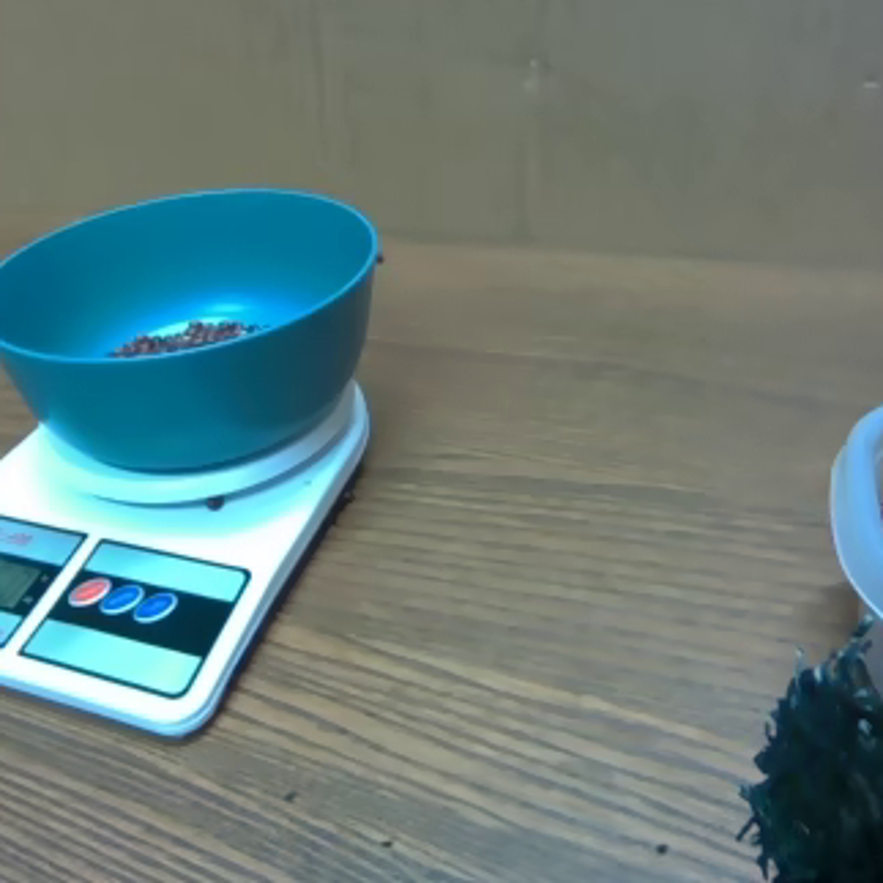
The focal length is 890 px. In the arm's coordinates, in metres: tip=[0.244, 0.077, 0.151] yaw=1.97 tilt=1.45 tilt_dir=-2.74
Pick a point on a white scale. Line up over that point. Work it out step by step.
White scale: at (91, 578)
Spot straight below the gripper: below the picture
Gap right in the picture ~ -0.109 m
Gap up in the picture ~ 0.187 m
Picture right, in the arm's axes = (cos(yaw), sin(yaw)) = (cos(1.97), sin(1.97)) = (-0.389, 0.921)
Picture up, in the arm's axes = (-sin(yaw), cos(yaw)) = (-0.921, -0.389)
Move = gap right * picture right + gap up * picture up = -0.109 * (-0.389, 0.921) + 0.187 * (-0.921, -0.389) = (-0.130, -0.173) m
Goal = tip + move = (0.244, 0.077) + (-0.130, -0.173) = (0.114, -0.096) m
Length of the move = sqrt((-0.130)**2 + (-0.173)**2) = 0.216 m
Lined up before moving (within 0.02 m)? 0.216 >= 0.02, so no
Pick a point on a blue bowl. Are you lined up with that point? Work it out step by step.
Blue bowl: at (250, 255)
Spot straight below the gripper: below the picture
Gap right in the picture ~ -0.057 m
Gap up in the picture ~ 0.355 m
Picture right, in the arm's axes = (cos(yaw), sin(yaw)) = (cos(1.97), sin(1.97)) = (-0.389, 0.921)
Picture up, in the arm's axes = (-sin(yaw), cos(yaw)) = (-0.921, -0.389)
Move = gap right * picture right + gap up * picture up = -0.057 * (-0.389, 0.921) + 0.355 * (-0.921, -0.389) = (-0.305, -0.191) m
Goal = tip + move = (0.244, 0.077) + (-0.305, -0.191) = (-0.061, -0.114) m
Length of the move = sqrt((-0.305)**2 + (-0.191)**2) = 0.360 m
Lined up (within 0.02 m)? 0.360 >= 0.02, so no
